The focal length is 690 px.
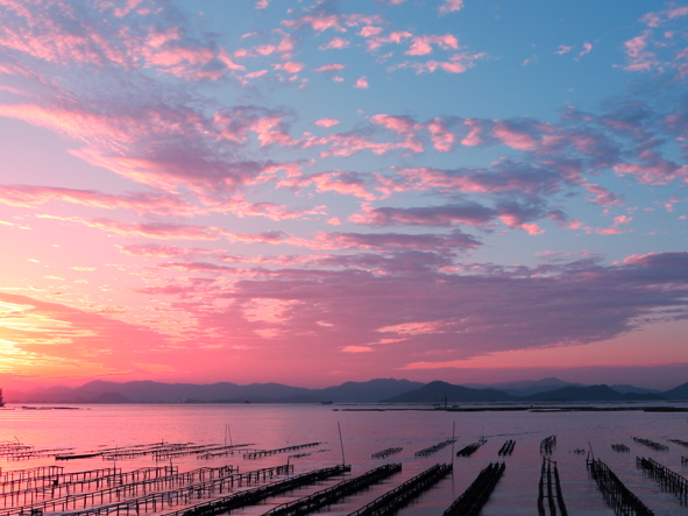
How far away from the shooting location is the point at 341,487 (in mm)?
65950

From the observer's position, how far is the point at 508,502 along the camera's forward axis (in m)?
58.6

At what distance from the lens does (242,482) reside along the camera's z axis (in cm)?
7657

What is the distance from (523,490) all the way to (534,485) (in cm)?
466

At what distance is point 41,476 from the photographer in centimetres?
7889

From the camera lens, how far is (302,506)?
56.6 m

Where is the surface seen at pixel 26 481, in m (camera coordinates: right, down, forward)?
(-35.25, 25.12, 76.86)

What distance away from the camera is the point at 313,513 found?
5506cm

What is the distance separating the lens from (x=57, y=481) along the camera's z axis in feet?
249

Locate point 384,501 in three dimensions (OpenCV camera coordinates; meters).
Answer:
(3.45, 20.51, 56.43)

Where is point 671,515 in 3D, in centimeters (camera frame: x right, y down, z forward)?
(2488, 1966, 5028)

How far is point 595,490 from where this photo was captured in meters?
63.9

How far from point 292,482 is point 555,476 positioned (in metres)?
28.8

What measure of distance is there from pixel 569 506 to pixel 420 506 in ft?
40.7

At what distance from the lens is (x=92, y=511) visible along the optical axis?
52.8m
